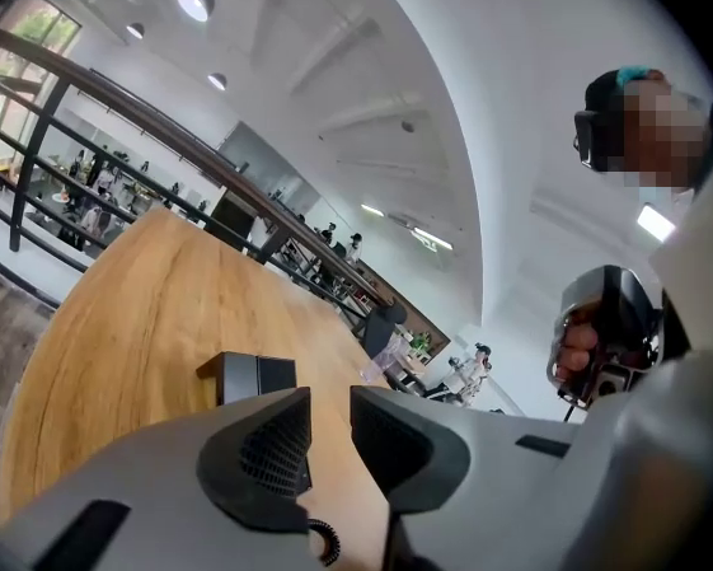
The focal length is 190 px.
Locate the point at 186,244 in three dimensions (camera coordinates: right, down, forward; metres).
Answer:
(-0.459, -0.118, 0.403)

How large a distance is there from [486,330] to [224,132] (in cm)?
868.5

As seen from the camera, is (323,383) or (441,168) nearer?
(323,383)

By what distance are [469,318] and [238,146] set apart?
25.900 feet

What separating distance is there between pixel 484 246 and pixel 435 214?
272.9cm

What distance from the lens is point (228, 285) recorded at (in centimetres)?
44.4

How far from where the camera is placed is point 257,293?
545 millimetres

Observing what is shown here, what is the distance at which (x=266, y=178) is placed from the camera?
17.272ft

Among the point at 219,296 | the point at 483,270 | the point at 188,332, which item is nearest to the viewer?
the point at 188,332

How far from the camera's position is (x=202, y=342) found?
0.254 metres

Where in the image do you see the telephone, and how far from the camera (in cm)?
[251, 377], 18.7 cm

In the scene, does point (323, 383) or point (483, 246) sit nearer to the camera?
point (323, 383)

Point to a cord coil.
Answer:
[331, 543]

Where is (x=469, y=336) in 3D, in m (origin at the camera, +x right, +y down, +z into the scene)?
(2.722, 1.184, 4.223)

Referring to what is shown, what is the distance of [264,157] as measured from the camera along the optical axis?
192.46 inches

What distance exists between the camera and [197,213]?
61.6cm

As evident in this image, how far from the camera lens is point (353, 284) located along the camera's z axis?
1.330 m

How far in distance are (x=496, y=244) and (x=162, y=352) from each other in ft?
9.559

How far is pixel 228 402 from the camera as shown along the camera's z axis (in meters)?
0.148

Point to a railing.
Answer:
(84, 108)
